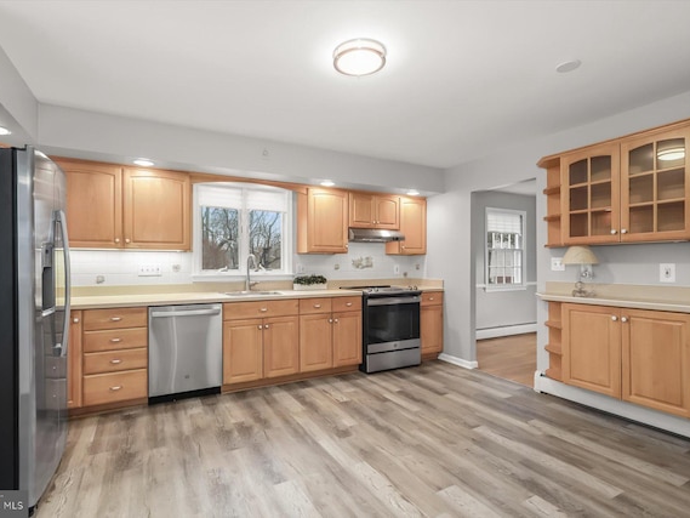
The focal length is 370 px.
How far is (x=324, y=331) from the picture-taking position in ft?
13.1

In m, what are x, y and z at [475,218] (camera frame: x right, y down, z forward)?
(1.62, -0.50, 4.60)

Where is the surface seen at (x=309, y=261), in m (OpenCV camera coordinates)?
(-0.45, 0.03, 4.59)

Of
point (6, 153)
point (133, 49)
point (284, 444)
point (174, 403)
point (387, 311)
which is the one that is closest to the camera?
point (6, 153)

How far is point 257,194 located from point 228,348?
6.08 feet

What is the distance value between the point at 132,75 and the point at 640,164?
12.4 feet

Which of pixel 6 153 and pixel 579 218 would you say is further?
pixel 579 218

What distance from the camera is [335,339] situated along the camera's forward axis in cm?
406

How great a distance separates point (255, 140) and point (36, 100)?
173 cm

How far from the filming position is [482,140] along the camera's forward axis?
150 inches

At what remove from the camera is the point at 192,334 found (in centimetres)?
331

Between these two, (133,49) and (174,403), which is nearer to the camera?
(133,49)

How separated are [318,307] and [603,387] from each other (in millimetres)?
2612

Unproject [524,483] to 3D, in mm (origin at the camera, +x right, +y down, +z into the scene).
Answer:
(1017, 1276, 2114)

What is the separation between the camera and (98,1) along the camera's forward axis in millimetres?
1725

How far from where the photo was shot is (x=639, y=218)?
9.61 feet

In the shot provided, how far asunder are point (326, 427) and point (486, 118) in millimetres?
2904

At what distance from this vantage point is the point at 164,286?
3706 millimetres

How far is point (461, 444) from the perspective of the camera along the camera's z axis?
256cm

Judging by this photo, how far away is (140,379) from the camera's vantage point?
3.10 meters

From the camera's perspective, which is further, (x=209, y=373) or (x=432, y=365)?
(x=432, y=365)

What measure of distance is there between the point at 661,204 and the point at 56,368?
4248 mm

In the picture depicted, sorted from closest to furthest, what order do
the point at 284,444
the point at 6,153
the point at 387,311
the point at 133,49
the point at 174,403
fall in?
the point at 6,153 < the point at 133,49 < the point at 284,444 < the point at 174,403 < the point at 387,311
